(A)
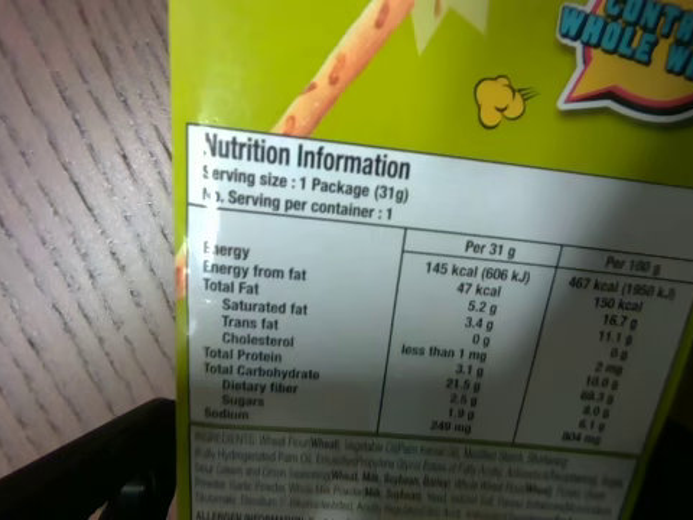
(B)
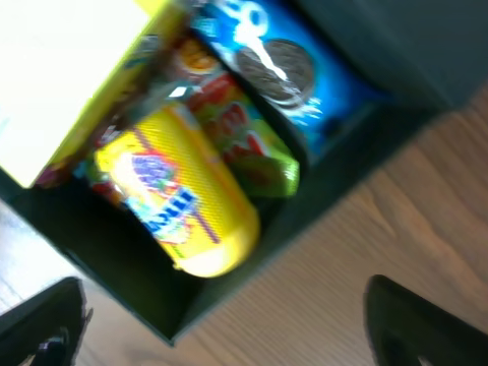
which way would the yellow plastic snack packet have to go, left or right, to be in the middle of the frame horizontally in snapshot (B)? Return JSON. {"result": "right"}
